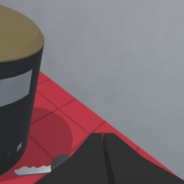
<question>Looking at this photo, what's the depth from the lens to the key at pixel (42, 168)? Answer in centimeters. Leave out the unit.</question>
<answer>15.2</answer>
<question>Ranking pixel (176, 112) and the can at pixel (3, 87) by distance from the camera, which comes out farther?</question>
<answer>pixel (176, 112)</answer>
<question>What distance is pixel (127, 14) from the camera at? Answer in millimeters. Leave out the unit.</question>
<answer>413</answer>
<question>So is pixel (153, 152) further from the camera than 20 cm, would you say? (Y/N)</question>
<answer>Y</answer>
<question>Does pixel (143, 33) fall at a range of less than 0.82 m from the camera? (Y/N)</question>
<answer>Y</answer>
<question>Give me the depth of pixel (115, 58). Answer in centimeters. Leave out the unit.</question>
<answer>46.9</answer>
